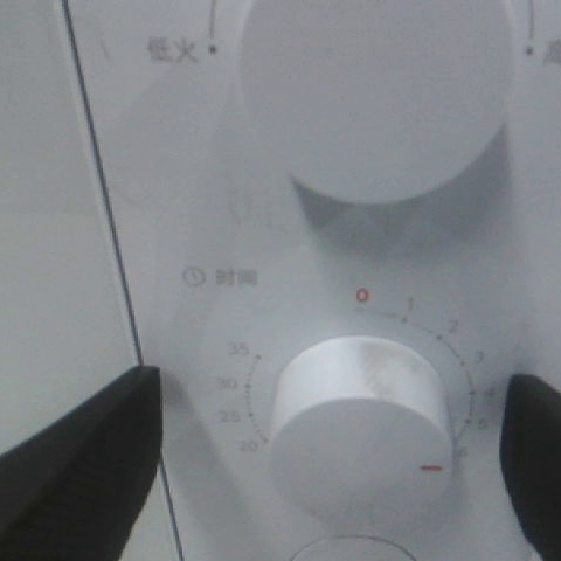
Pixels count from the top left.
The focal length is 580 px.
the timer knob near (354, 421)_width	34 mm.
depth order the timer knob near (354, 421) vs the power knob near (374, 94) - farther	The timer knob.
